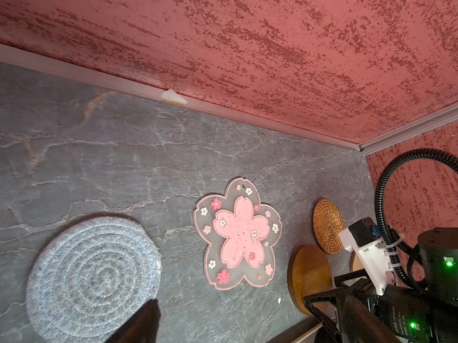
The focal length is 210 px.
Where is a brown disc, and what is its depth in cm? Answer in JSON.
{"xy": [328, 223], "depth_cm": 45.1}
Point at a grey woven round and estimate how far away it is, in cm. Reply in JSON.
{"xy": [93, 279], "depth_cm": 19.8}
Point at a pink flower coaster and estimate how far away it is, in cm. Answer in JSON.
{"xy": [237, 223], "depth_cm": 31.5}
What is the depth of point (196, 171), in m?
0.297
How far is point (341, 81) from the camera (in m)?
0.361
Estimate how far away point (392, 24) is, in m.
0.266
